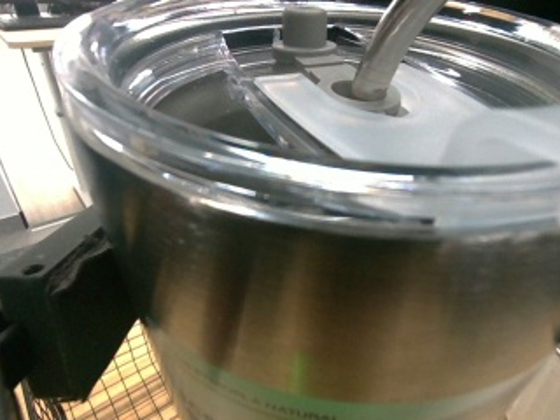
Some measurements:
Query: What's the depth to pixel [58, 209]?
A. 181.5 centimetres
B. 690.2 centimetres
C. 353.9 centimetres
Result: A. 181.5 centimetres
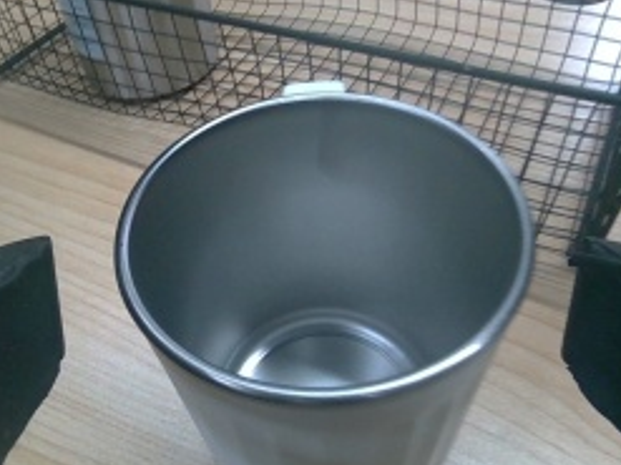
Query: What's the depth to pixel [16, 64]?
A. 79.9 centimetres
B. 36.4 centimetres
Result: B. 36.4 centimetres
